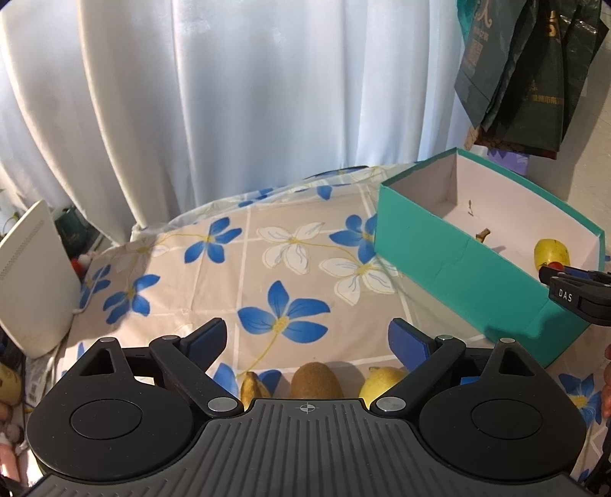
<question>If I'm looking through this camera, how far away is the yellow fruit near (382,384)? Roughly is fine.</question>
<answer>21 cm</answer>
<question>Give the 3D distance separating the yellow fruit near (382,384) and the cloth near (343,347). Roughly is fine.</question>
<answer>9 cm</answer>
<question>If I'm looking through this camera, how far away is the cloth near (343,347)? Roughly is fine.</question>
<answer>30 cm</answer>
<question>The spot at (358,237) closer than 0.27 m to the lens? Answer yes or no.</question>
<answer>No</answer>
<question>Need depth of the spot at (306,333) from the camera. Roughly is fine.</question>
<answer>31 cm</answer>
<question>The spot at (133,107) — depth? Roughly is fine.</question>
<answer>37 cm</answer>
